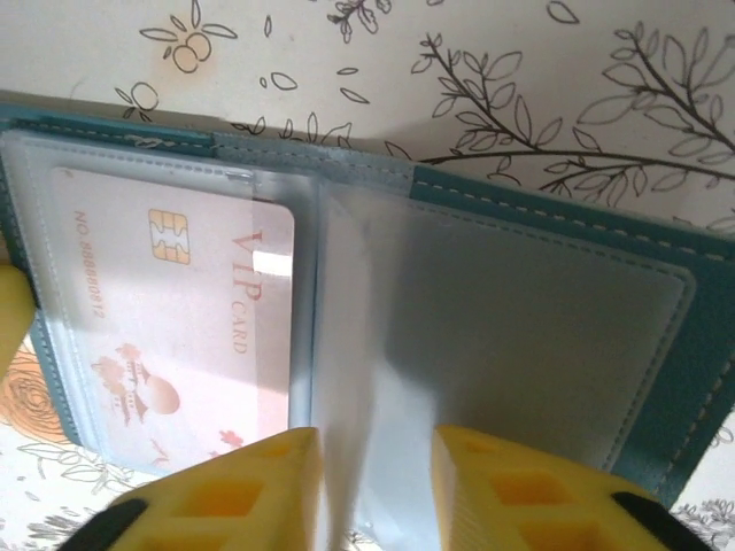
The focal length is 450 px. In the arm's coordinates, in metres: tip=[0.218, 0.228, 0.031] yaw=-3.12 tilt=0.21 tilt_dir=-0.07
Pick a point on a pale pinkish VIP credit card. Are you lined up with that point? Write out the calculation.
Pale pinkish VIP credit card: at (177, 281)
Spot straight below the gripper: (380, 429)
Gap right in the image ≈ -0.045 m
Gap up in the image ≈ 0.031 m
Image right, in the arm's axes = (cos(yaw), sin(yaw)) = (cos(-3.12), sin(-3.12)) = (-1.000, -0.022)
Image up, in the arm's axes = (-sin(yaw), cos(yaw)) = (0.022, -1.000)
Move = gap right × image right + gap up × image up = -0.045 × (-1.000, -0.022) + 0.031 × (0.022, -1.000) = (0.046, -0.030) m
New position = tip + move = (0.218, 0.228) + (0.046, -0.030) = (0.264, 0.198) m
Distance to move = √(0.046² + (-0.030)²) = 0.055 m
Lined up (within 0.02 m)? 0.055 ≥ 0.02, so no
